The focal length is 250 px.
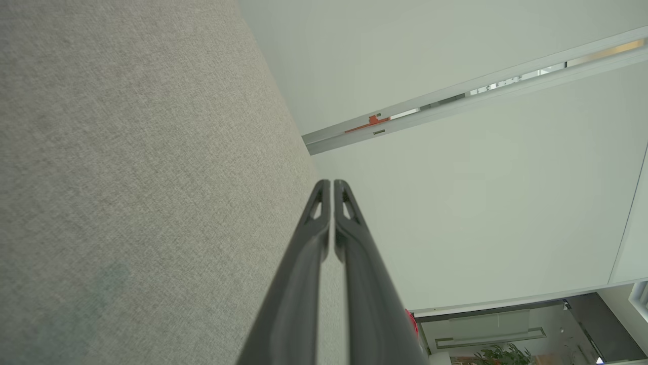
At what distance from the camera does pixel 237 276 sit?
8.21 inches

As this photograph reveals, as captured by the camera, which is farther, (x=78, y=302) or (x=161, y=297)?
(x=161, y=297)

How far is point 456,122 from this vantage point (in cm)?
70.4

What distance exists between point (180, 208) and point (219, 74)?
0.15m

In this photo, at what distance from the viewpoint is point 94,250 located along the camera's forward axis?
0.13 m

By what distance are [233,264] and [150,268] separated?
0.07 metres

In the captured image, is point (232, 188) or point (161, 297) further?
point (232, 188)

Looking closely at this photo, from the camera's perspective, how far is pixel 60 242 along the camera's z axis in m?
0.11

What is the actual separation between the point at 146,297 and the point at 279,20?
2.206 feet

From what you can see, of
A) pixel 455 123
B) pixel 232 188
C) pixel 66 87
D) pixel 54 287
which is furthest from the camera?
pixel 455 123

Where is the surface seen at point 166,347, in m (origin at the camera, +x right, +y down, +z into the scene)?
(-0.097, 0.107, 0.146)

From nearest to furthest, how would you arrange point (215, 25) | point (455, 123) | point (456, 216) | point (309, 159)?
point (215, 25)
point (309, 159)
point (455, 123)
point (456, 216)

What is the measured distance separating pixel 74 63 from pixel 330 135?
0.67 meters

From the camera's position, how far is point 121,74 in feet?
0.52

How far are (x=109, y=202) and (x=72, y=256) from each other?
0.03 metres

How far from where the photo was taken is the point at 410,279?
3.549 feet

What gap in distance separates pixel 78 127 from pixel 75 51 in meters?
0.05

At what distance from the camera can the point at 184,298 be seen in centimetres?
16.3

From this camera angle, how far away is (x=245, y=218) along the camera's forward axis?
234mm

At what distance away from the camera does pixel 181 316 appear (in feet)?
0.52

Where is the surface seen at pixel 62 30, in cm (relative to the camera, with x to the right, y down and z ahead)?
(-15.0, -8.2, 13.1)

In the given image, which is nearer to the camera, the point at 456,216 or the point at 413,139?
the point at 413,139

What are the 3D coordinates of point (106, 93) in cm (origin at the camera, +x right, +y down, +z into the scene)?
(-13.4, -5.0, 14.7)
